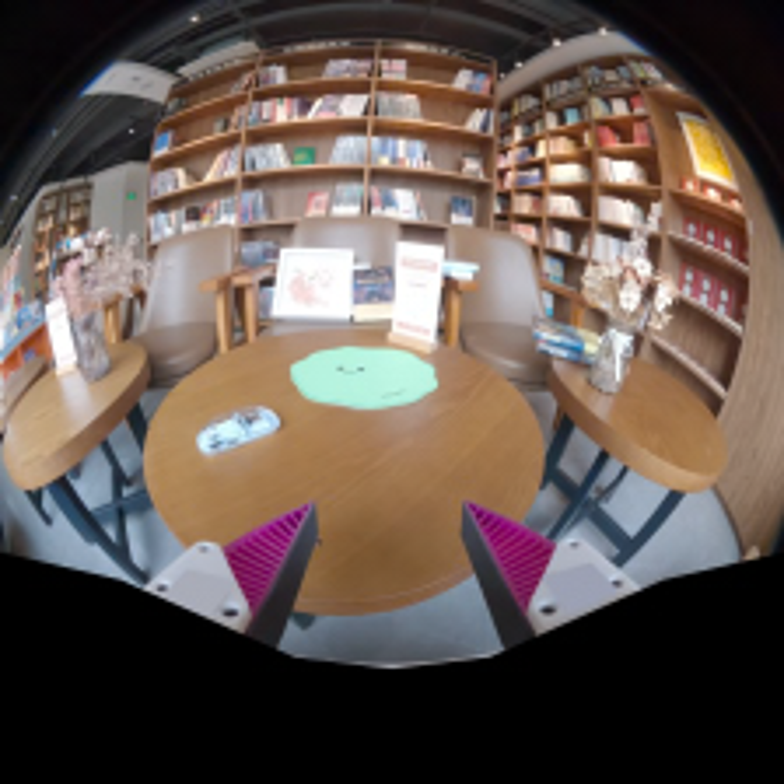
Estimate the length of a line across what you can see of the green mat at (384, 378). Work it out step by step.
True size ≈ 24.5 cm
Opposite edges: (292, 378), (435, 378)
Size in the image = 435 - 292 = 143 px
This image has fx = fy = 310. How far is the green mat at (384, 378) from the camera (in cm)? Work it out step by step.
Distance = focal length * true size / size in the image = 310 * 24.5 / 143 = 53.1 cm
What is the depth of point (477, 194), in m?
1.967
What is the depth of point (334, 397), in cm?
45.7
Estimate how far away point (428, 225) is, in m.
1.965
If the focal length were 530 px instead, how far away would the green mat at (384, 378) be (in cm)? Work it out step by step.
Distance = focal length * true size / size in the image = 530 * 24.5 / 143 = 90.8 cm
